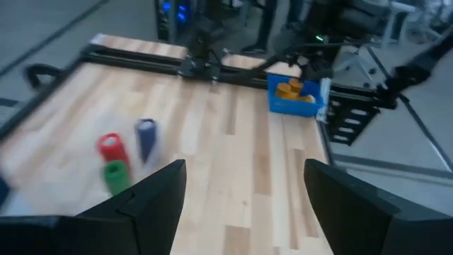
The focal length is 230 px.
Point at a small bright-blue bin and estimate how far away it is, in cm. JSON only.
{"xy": [287, 106], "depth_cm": 67.1}
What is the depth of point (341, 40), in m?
0.46
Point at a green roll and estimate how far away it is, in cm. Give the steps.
Pixel: (117, 179)
Edges: (105, 180), (127, 173)
Size in the image = sqrt((127 - 105)**2 + (180 - 173)**2) = 23 px
Actual size ~ 3.4 cm
Distance = focal length * actual size / size in the image = 230 * 3.4 / 23 = 34.0 cm
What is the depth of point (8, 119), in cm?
51.5
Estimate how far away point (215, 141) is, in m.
0.58
